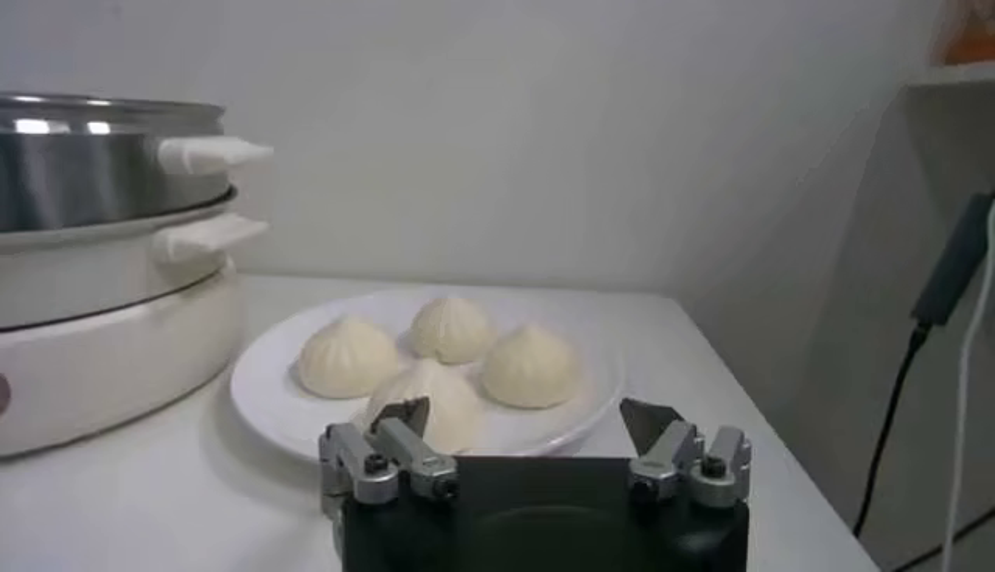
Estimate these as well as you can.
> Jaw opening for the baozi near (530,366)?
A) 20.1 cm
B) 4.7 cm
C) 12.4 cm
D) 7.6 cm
D
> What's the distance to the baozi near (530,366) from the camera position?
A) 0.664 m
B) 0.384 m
B
